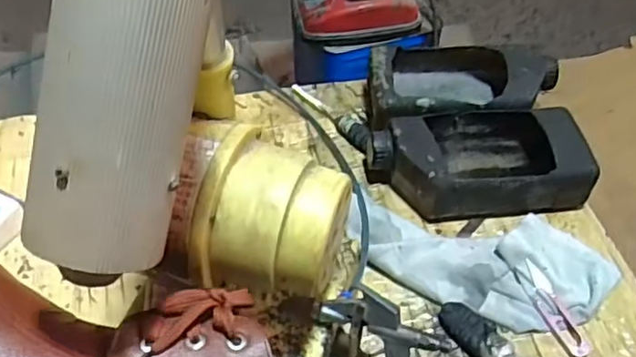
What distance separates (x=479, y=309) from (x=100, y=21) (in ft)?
1.465

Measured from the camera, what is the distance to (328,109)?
74.0cm

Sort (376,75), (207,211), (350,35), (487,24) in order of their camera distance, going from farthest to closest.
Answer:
(487,24)
(350,35)
(376,75)
(207,211)

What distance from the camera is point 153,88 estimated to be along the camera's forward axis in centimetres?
25.9

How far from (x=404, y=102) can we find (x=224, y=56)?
0.323m

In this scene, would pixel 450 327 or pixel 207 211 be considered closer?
pixel 207 211

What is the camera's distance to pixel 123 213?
0.265 meters

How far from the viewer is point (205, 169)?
1.281 ft

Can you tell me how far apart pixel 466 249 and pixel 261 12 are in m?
1.375

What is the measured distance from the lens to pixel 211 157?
15.54 inches

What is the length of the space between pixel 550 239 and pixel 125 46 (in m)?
0.504

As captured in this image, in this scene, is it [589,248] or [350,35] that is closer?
[589,248]

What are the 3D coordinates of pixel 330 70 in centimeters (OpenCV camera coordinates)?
(2.3, -19.3, 111.2)

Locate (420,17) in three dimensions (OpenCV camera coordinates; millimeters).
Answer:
(189, -297, 1148)

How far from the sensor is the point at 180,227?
1.274ft

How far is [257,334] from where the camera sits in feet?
1.107

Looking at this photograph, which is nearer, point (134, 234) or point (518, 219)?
point (134, 234)

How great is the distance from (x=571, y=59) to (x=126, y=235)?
175.4 cm

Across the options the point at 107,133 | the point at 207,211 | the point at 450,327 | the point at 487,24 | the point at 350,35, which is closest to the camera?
the point at 107,133

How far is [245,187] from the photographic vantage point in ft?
1.294

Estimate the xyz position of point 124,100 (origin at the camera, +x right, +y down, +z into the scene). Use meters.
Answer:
(-0.079, -0.032, 0.254)

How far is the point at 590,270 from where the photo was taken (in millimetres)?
603

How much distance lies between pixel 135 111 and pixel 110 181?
0.031 m
